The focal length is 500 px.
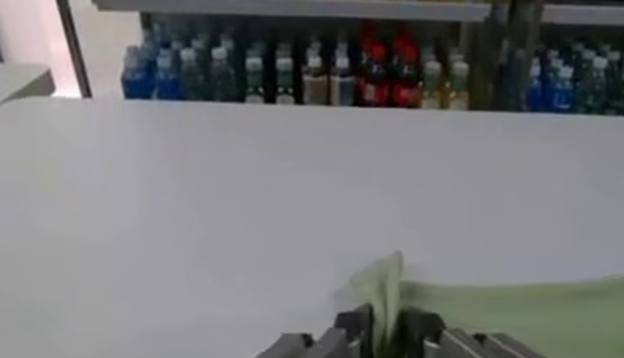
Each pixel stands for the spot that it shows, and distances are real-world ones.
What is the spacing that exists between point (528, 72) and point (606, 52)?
308 millimetres

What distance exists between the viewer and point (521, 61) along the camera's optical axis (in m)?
1.041

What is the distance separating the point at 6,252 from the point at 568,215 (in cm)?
31.8

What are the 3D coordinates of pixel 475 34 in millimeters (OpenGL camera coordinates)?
(394, 348, -1181)

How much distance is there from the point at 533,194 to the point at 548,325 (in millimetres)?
118

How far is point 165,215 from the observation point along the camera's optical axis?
0.296 meters

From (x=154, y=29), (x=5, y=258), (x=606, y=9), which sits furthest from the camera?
(x=154, y=29)

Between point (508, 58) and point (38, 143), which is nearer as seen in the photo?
point (38, 143)

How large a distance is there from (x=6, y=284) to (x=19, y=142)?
0.156m

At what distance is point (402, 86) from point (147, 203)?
968mm

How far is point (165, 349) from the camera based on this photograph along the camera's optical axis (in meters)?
0.214

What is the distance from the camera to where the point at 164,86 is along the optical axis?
46.79 inches

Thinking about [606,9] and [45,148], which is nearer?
[45,148]

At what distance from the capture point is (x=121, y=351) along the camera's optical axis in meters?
0.214

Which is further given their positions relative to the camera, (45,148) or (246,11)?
(246,11)

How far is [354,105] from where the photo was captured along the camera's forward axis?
4.087 ft

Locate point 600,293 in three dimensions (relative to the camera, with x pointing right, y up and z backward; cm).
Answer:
(14.6, -5.8, -23.7)

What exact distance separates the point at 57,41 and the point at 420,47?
48.72 inches

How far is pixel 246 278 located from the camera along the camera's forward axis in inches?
9.89

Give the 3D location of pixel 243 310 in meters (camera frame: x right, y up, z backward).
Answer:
(-0.031, -0.061, -0.233)

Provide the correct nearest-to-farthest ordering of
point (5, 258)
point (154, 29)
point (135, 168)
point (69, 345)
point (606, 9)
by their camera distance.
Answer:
1. point (69, 345)
2. point (5, 258)
3. point (135, 168)
4. point (606, 9)
5. point (154, 29)

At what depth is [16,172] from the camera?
0.336 metres

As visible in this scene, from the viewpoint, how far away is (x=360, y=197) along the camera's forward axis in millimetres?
312
